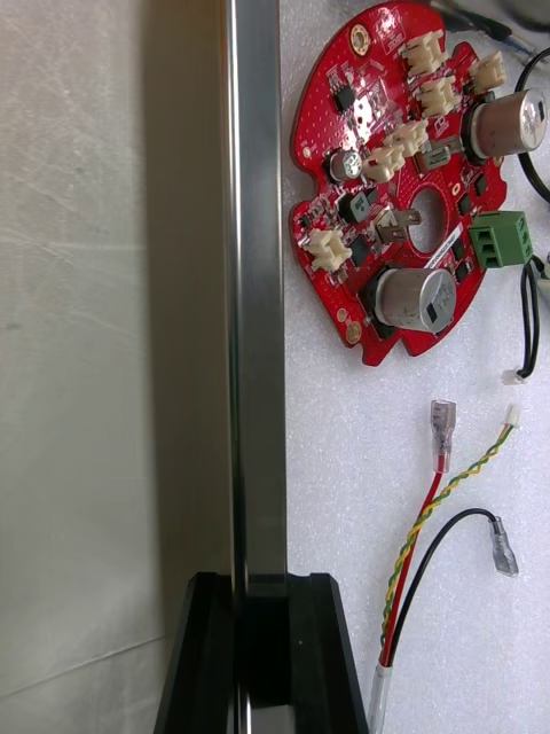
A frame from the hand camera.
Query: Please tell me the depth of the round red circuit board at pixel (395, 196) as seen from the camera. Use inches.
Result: The depth is 5.6 in.
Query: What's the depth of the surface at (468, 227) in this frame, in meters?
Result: Depth: 0.161 m.
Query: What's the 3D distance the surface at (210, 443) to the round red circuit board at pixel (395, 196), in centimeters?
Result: ~9.5 cm
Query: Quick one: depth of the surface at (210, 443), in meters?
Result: The camera is 0.116 m from the surface at (210, 443).
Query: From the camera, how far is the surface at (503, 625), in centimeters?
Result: I'd say 19.7 cm.
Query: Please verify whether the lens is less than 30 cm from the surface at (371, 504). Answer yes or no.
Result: yes
